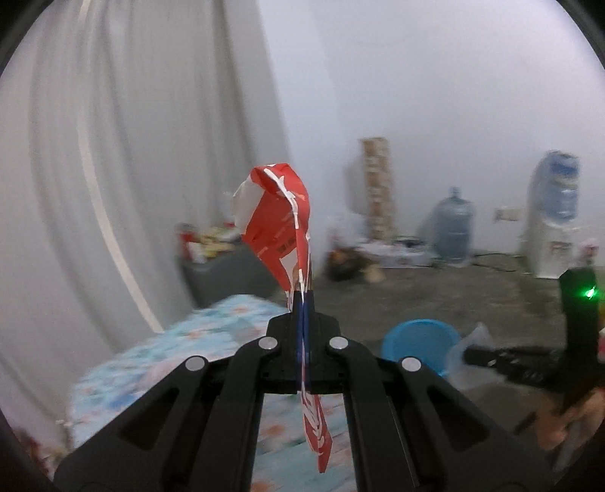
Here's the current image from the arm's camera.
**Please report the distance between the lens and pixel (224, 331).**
Its depth is about 46 centimetres.

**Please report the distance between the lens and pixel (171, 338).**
Its depth is about 45 centimetres.

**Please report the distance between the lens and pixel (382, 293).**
Its depth is about 120 centimetres.

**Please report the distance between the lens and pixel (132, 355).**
Its depth is about 40 centimetres.

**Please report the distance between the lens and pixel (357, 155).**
Its depth is about 157 centimetres.

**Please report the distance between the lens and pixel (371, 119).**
Its depth is about 139 centimetres.

